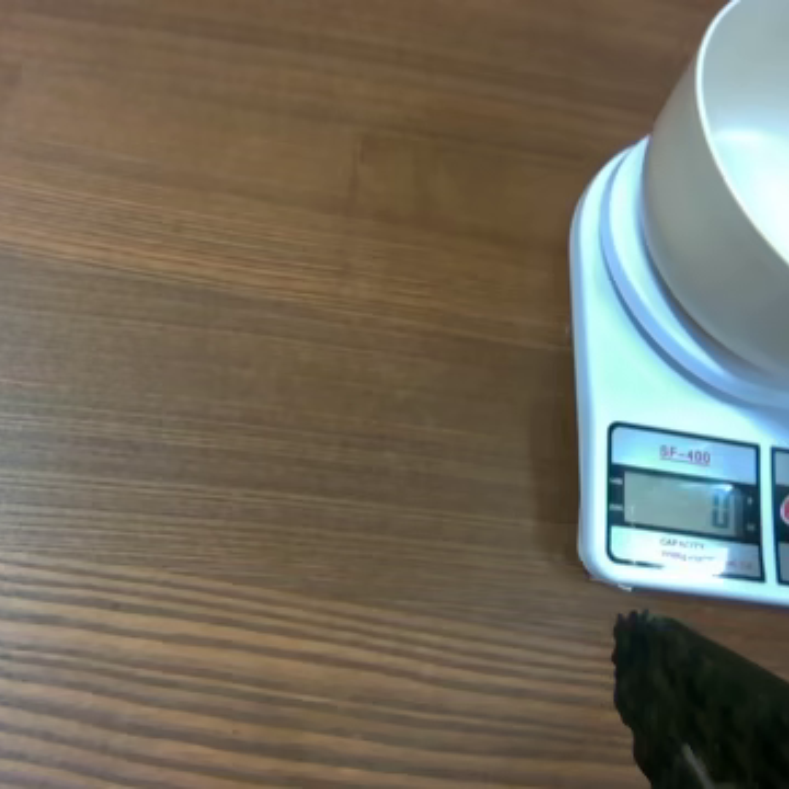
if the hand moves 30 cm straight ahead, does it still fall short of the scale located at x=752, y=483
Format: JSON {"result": false}
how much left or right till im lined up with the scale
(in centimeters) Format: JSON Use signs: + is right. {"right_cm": 18.1}
